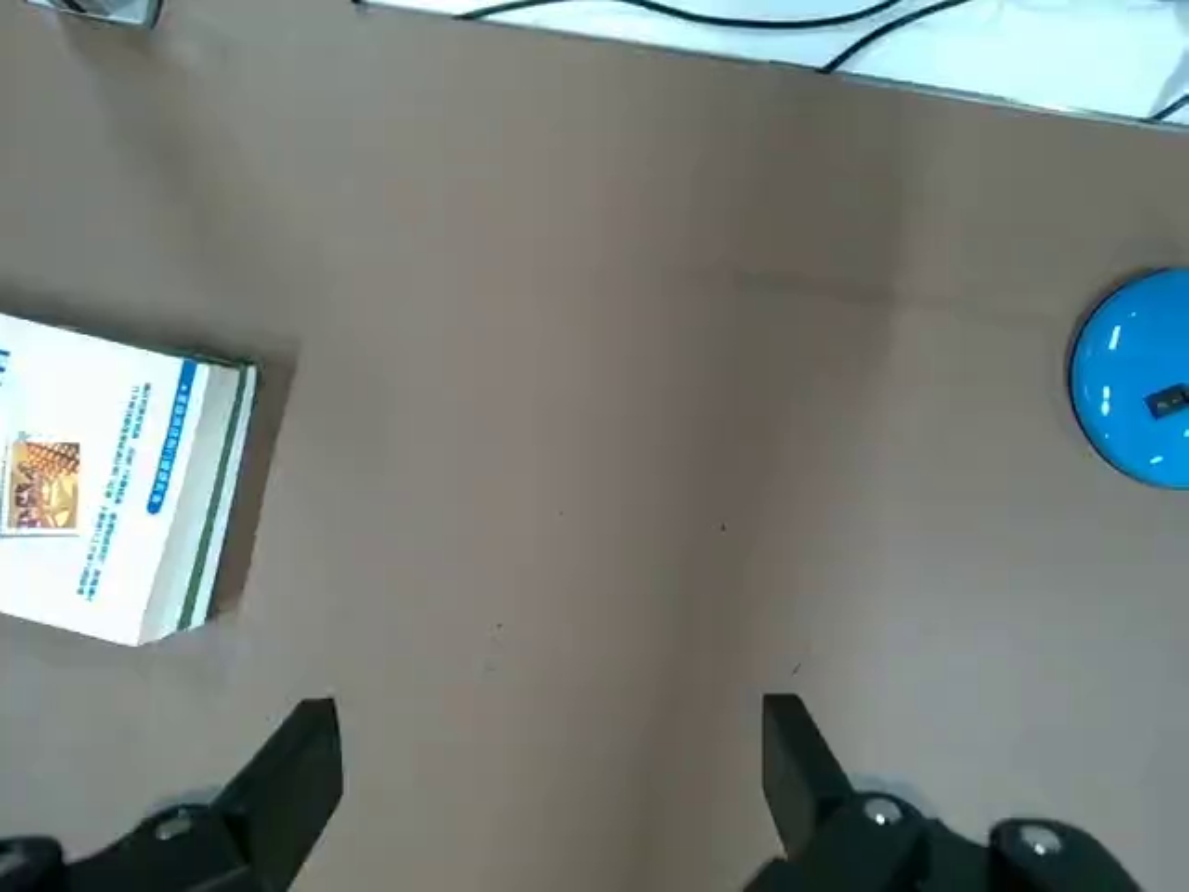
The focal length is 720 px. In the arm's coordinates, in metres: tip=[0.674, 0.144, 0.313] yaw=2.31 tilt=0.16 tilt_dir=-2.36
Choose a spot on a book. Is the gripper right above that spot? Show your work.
Book: pixel (121, 435)
Where the gripper would land: (589, 556)
Error right in the image: about -0.269 m
Error up in the image: about 0.076 m
Image right, in the arm's axes = (cos(yaw), sin(yaw)) = (cos(2.31), sin(2.31)) = (-0.674, 0.739)
Image up, in the arm's axes = (-sin(yaw), cos(yaw)) = (-0.739, -0.674)
Move = error right * image right + error up * image up = -0.269 * (-0.674, 0.739) + 0.076 * (-0.739, -0.674) = (0.125, -0.250) m
Goal = tip + move = (0.674, 0.144) + (0.125, -0.250) = (0.799, -0.106) m
Length of the move = sqrt(0.125^2 + (-0.250)^2) = 0.280 m
Lined up (within 0.02 m)? 0.280 >= 0.02, so no
